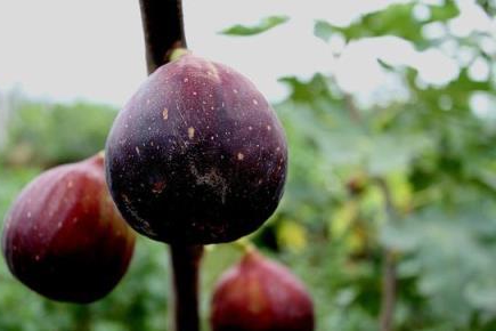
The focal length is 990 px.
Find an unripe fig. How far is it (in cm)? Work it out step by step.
Pixel: (195, 155)
Opposite edges: (186, 242), (206, 62)
Size in the image = √((206 − 186)² + (242 − 62)²) = 181 px
Actual size ≈ 4.9 cm
Distance = focal length × actual size ÷ size in the image = 990 × 4.9 ÷ 181 = 26.8 cm
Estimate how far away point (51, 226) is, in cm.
33.3
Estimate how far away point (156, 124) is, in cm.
26.8
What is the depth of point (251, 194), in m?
0.27
